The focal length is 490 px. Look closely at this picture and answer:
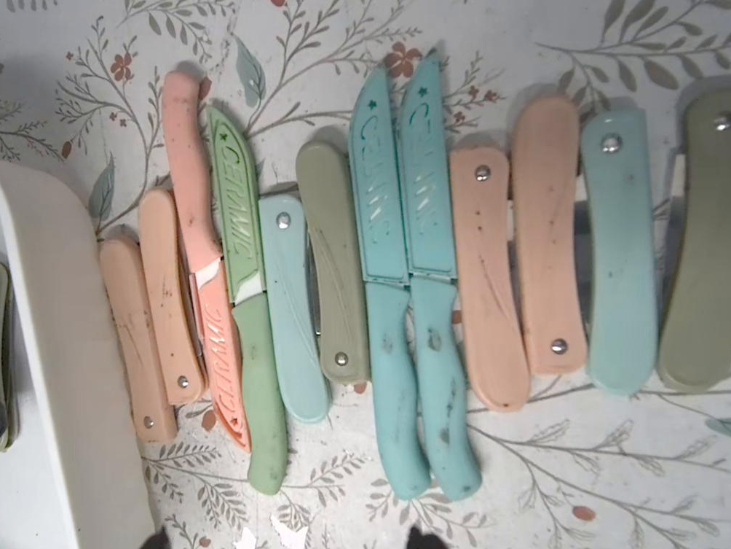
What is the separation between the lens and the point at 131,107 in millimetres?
235

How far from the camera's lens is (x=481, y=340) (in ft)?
0.671

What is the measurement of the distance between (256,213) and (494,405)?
12.7 centimetres

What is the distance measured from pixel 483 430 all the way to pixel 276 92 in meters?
0.166

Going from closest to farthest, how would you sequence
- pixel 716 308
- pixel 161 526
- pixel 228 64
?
pixel 716 308 → pixel 228 64 → pixel 161 526

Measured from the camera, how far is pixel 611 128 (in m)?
0.194

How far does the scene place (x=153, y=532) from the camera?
9.30 inches

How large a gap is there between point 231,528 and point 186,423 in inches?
2.13

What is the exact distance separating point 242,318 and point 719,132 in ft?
0.638

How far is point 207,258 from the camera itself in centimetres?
22.4

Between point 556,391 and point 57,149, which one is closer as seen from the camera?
point 556,391

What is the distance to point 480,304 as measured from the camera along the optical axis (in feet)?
0.670

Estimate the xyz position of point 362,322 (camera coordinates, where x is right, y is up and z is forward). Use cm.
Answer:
(-0.3, -1.9, 21.3)

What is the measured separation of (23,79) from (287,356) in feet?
0.662

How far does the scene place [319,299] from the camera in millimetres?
219

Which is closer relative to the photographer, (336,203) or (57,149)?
(336,203)

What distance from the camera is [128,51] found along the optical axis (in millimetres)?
233

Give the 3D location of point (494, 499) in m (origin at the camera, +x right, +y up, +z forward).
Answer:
(0.053, -0.089, 0.216)

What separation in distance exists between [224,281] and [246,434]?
70 millimetres

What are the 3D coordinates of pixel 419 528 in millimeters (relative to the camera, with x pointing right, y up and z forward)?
(23, -106, 223)

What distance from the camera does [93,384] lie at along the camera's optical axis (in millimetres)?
210

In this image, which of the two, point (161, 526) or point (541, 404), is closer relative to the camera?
point (541, 404)

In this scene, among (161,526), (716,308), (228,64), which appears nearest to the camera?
(716,308)
